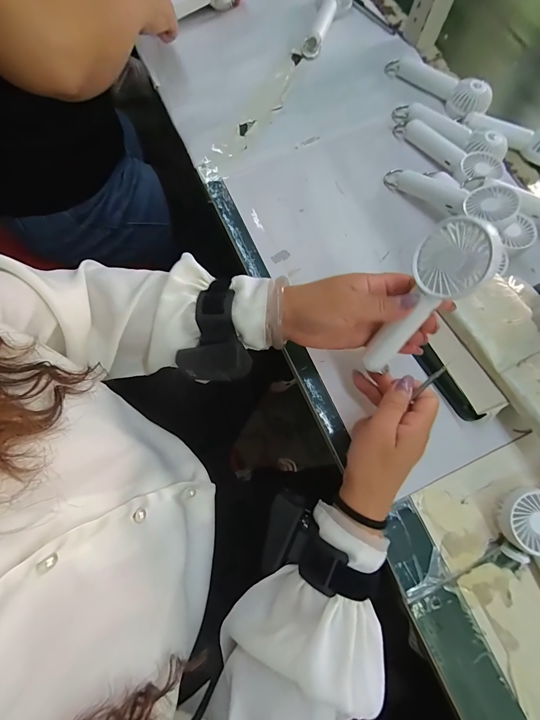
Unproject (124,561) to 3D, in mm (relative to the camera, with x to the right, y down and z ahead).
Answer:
(-100, 138, 221)

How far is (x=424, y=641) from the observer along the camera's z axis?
0.299m

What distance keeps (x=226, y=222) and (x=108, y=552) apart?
372 millimetres

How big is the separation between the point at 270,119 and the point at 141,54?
0.659 ft

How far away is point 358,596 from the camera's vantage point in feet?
0.840

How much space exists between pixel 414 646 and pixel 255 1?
3.005ft

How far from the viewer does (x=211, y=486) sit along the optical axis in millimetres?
339

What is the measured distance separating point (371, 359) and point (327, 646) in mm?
228

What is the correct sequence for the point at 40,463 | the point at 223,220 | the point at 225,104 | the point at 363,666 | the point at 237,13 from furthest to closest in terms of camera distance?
the point at 237,13 > the point at 225,104 > the point at 223,220 > the point at 363,666 > the point at 40,463

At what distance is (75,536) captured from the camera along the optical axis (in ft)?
0.637

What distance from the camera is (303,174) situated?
1.462 ft

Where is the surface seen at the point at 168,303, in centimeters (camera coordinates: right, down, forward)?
(-9.5, -5.3, 29.8)

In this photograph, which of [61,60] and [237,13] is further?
[237,13]

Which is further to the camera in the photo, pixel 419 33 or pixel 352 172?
pixel 419 33

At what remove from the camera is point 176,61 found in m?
0.490

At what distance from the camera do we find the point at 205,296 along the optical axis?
11.97 inches

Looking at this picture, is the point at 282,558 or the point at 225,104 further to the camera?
the point at 225,104

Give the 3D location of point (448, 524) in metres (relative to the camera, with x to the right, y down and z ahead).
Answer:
(0.180, 0.165, 0.324)

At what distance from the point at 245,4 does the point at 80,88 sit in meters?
0.405

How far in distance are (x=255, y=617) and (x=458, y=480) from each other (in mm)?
236

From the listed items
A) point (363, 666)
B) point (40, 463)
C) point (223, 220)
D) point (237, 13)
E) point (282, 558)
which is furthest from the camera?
point (237, 13)

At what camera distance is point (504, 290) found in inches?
13.45

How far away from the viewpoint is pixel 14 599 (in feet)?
0.532
